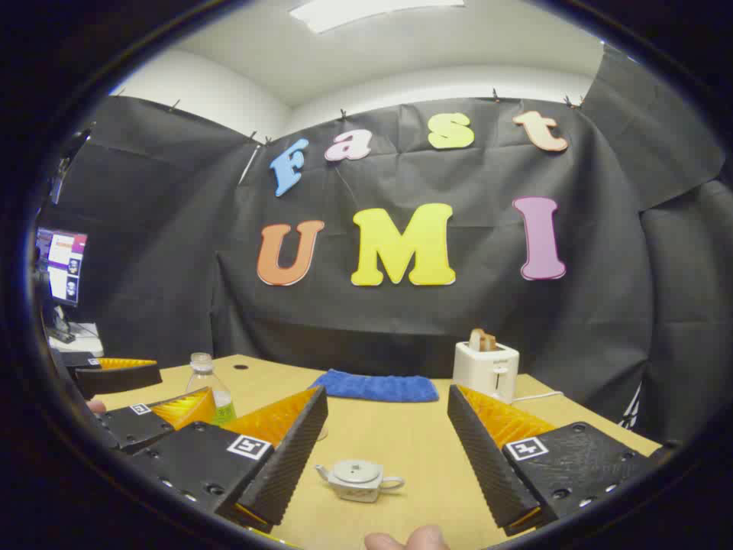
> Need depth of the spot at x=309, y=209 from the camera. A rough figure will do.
98 centimetres
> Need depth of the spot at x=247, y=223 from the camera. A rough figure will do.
108 centimetres
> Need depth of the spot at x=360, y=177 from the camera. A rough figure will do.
92 centimetres
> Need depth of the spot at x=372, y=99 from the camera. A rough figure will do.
123 centimetres
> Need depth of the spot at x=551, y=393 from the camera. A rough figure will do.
44 centimetres
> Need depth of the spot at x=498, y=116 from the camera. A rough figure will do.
74 centimetres
